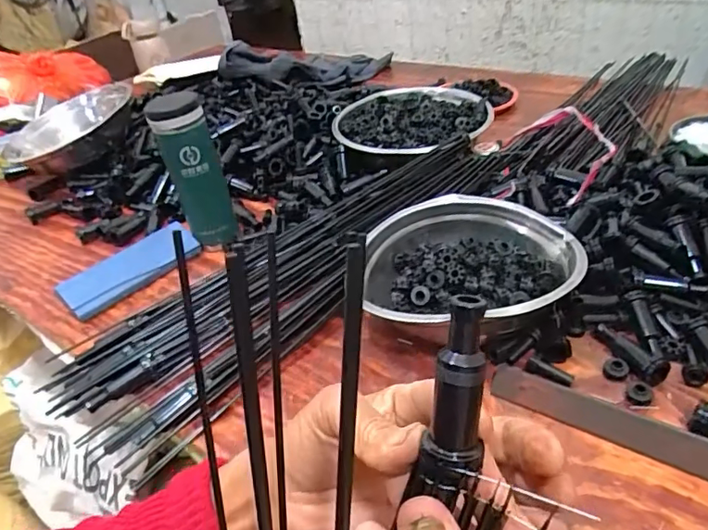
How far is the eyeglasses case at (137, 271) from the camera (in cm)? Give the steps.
Edge pixels: (64, 305), (193, 236)
Physical size ≈ 17.5 cm
Apparent size = sqrt((193 - 64)^2 + (305 - 236)^2) = 146 px
Focal length ≈ 540 px
Distance from the camera = focal length * physical size / apparent size = 540 * 17.5 / 146 = 64.7 cm
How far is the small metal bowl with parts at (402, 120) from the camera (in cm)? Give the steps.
Edge pixels: (332, 125), (493, 117)
Physical size ≈ 23.6 cm
Apparent size = sqrt((493 - 332)^2 + (125 - 117)^2) = 161 px
Distance from the camera = focal length * physical size / apparent size = 540 * 23.6 / 161 = 79.2 cm
